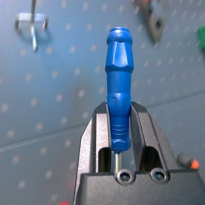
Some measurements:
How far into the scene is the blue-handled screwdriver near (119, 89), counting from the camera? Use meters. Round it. Approximately 0.17 meters
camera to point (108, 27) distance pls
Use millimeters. Approximately 215 millimeters
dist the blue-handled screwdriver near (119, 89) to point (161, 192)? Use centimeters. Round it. Approximately 11 centimeters
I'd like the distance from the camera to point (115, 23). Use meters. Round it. Approximately 0.22 meters
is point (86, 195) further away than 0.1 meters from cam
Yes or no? No
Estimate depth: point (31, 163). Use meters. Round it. Approximately 0.17 meters
